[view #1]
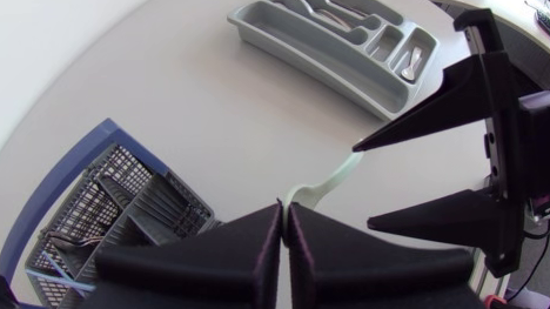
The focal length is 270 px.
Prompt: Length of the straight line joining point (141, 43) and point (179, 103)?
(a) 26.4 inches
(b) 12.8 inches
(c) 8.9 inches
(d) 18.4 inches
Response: (c)

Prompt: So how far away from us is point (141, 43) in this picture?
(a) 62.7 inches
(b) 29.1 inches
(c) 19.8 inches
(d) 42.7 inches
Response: (c)

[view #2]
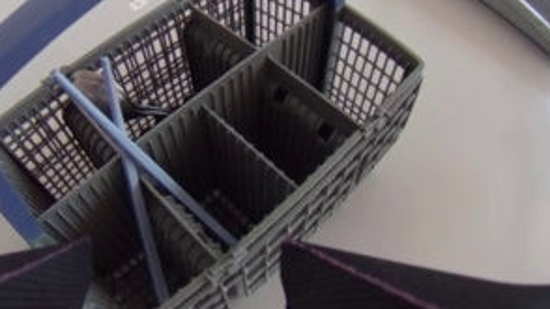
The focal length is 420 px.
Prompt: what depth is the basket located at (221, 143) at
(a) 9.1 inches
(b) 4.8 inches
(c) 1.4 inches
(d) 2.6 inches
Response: (a)

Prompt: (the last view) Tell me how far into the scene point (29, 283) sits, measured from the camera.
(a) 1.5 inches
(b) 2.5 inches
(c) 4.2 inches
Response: (b)

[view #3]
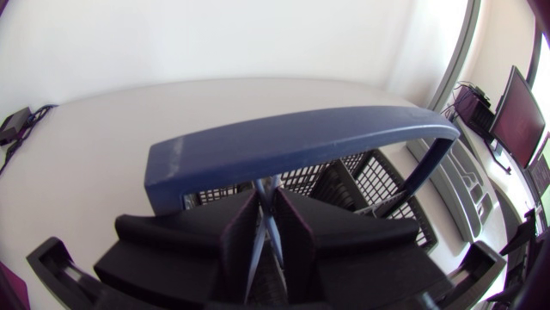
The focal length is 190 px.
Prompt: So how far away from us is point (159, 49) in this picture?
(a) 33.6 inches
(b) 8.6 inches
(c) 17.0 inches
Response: (c)

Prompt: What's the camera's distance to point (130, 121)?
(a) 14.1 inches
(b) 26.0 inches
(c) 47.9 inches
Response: (a)

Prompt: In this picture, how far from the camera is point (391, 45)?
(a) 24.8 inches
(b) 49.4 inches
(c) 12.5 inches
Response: (a)

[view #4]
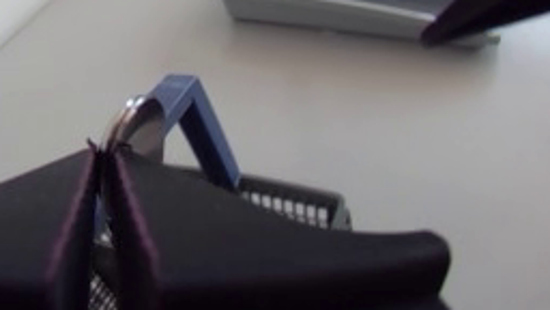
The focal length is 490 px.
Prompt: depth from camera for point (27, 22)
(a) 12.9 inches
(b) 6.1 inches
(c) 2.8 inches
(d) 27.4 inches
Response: (d)

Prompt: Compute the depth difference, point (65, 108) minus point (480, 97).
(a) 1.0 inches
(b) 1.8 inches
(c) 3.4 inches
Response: (c)

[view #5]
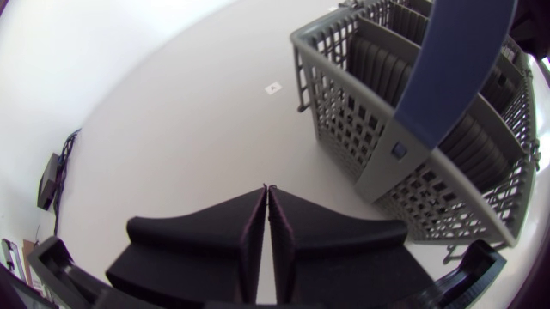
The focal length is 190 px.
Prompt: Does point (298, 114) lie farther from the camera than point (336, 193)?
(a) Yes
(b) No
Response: (a)

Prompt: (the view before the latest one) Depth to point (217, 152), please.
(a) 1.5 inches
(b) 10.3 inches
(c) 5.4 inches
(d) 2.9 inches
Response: (b)

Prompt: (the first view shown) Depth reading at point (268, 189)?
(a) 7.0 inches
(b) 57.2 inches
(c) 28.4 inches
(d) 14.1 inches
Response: (d)

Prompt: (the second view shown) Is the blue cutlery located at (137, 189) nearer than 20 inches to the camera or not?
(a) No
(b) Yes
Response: (b)

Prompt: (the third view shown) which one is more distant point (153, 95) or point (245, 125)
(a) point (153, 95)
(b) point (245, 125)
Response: (a)

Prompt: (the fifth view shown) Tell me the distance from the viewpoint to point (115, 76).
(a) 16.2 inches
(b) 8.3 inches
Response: (a)

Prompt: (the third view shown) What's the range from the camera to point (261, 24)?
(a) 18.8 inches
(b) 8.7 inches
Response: (a)

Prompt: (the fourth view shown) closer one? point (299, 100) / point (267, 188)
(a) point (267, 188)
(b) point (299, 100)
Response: (a)

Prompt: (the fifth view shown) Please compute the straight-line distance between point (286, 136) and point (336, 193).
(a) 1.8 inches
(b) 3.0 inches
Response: (b)

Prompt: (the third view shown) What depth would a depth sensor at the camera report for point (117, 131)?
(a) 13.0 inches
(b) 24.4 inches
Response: (a)

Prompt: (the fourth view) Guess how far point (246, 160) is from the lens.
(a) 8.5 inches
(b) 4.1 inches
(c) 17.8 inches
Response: (c)

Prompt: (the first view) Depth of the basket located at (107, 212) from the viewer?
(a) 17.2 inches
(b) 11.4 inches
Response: (b)

